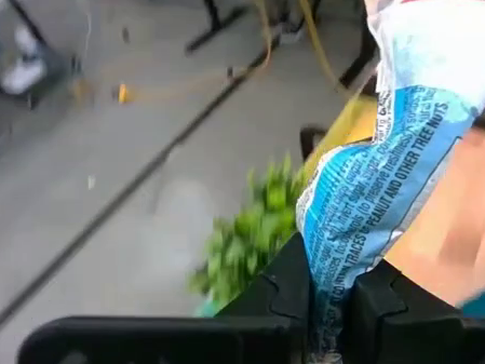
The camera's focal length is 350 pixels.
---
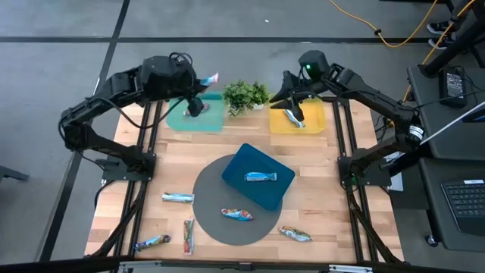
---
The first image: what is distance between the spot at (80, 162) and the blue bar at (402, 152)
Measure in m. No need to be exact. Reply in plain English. The distance separating the spot at (80, 162) and the blue bar at (402, 152) is roughly 2.43 m.
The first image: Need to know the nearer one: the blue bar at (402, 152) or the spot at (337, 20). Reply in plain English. In the comparison between the blue bar at (402, 152) and the spot at (337, 20), the closer to the camera is the blue bar at (402, 152).
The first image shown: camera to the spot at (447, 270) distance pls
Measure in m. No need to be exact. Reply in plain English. Along the camera's viewing axis, the spot at (447, 270) is 0.49 m out.
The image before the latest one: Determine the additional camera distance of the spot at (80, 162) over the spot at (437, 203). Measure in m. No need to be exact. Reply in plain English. With the spot at (437, 203) set to zero depth, the spot at (80, 162) sits at 1.70 m.
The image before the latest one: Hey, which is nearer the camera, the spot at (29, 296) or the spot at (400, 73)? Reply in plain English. Of the spot at (29, 296) and the spot at (400, 73), the one in front from the camera's view is the spot at (400, 73).
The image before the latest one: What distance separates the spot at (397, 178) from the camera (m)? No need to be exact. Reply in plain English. The image puts the spot at (397, 178) at a depth of 0.07 m.
